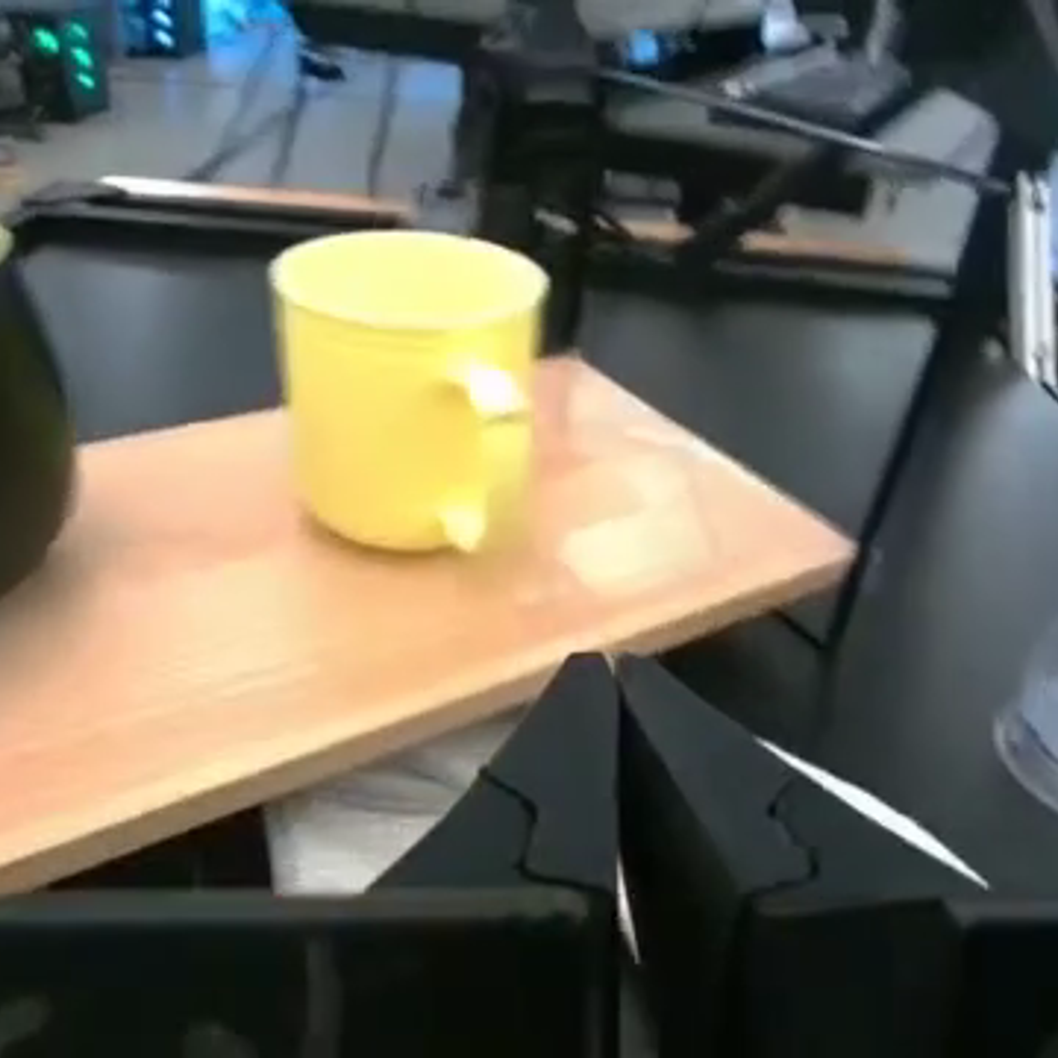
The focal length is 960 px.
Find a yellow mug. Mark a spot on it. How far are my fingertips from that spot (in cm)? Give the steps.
Where the fingertips would meet: at (612, 704), depth ~ 11.0 cm
Yellow mug: at (442, 333), depth ~ 27.7 cm
Ahead = object depth - fingertip depth = 27.7 - 11.0 = 16.7 cm
Right of the fingertips ~ -3.4 cm
Down from the fingertips ~ -7.8 cm
Distance = sqrt(ahead**2 + right**2 + down**2) = sqrt(16.7**2 + (-3.4)**2 + (-7.8)**2) = 18.7 cm
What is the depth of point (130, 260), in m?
0.691
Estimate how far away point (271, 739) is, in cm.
26.4
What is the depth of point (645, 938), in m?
0.088
